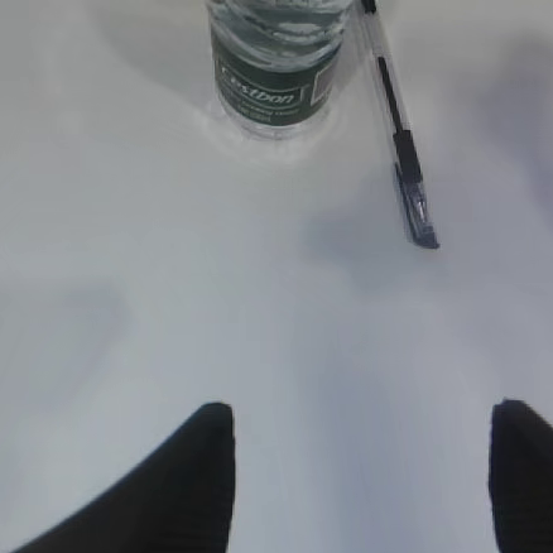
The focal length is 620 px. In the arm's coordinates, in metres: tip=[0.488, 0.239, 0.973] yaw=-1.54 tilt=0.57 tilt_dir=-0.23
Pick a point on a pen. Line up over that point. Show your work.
Pen: pixel (407, 164)
Where the gripper would land: (293, 415)
Error right in the image ≈ 0.058 m
Error up in the image ≈ 0.135 m
Image right, in the arm's axes = (cos(yaw), sin(yaw)) = (cos(-1.54), sin(-1.54)) = (0.031, -1.000)
Image up, in the arm's axes = (-sin(yaw), cos(yaw)) = (1.000, 0.031)
Move = error right · image right + error up · image up = 0.058 · (0.031, -1.000) + 0.135 · (1.000, 0.031) = (0.137, -0.054) m
New position = tip + move = (0.488, 0.239) + (0.137, -0.054) = (0.625, 0.185) m
Length of the move = √(0.137² + (-0.054)²) = 0.147 m
Lined up before moving (within 0.02 m)? 0.147 ≥ 0.02, so no
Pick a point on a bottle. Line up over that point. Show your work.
Bottle: pixel (274, 47)
Where the gripper would land: (293, 415)
Error right in the image ≈ -0.018 m
Error up in the image ≈ 0.146 m
Image right, in the arm's axes = (cos(yaw), sin(yaw)) = (cos(-1.54), sin(-1.54)) = (0.031, -1.000)
Image up, in the arm's axes = (-sin(yaw), cos(yaw)) = (1.000, 0.031)
Move = error right · image right + error up · image up = -0.018 · (0.031, -1.000) + 0.146 · (1.000, 0.031) = (0.145, 0.023) m
New position = tip + move = (0.488, 0.239) + (0.145, 0.023) = (0.633, 0.262) m
Length of the move = √(0.145² + 0.023²) = 0.147 m
Lined up before moving (within 0.02 m)? 0.147 ≥ 0.02, so no
